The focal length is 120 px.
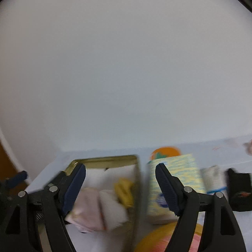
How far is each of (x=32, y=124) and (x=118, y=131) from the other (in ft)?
1.258

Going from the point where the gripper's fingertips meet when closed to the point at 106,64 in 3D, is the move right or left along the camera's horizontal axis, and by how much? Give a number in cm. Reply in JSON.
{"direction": "left", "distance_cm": 3.6}

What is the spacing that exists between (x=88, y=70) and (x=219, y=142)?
415 millimetres

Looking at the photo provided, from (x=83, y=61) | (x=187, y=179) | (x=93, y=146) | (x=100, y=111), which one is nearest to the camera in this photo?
(x=187, y=179)

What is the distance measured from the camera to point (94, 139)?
1.211ft

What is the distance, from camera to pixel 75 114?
33.9 centimetres

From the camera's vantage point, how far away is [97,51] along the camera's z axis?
0.242 m

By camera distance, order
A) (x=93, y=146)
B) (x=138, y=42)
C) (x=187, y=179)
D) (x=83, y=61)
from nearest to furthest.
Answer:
1. (x=187, y=179)
2. (x=138, y=42)
3. (x=83, y=61)
4. (x=93, y=146)

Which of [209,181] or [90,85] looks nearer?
[209,181]

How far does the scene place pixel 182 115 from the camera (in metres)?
0.275

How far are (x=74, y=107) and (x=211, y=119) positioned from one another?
15.41 inches

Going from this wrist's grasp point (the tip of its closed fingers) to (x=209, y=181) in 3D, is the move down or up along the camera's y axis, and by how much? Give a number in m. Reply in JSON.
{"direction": "down", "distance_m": 0.050}

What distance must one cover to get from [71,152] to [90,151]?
93 mm

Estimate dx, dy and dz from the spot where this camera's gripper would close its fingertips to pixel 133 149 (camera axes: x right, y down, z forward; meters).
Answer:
(0.030, 0.023, 0.224)

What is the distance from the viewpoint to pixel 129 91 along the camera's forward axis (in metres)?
0.278

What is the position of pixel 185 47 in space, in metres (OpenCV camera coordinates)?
(0.136, -0.179, 0.199)

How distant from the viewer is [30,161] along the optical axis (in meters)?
0.532

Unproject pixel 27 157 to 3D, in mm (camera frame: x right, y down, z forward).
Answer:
(-605, 183, 524)

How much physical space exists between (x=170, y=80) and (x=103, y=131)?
232 mm

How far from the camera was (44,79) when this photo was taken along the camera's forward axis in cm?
29.6

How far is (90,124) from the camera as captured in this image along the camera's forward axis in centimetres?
34.6

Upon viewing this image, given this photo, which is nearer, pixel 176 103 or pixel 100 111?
pixel 176 103

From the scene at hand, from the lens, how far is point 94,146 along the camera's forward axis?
383mm

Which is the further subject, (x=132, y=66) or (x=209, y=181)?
(x=132, y=66)

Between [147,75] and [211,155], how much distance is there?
0.248 meters

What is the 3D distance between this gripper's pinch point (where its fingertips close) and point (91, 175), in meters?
0.192

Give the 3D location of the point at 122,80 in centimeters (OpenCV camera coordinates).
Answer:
(-0.7, -10.9, 26.9)
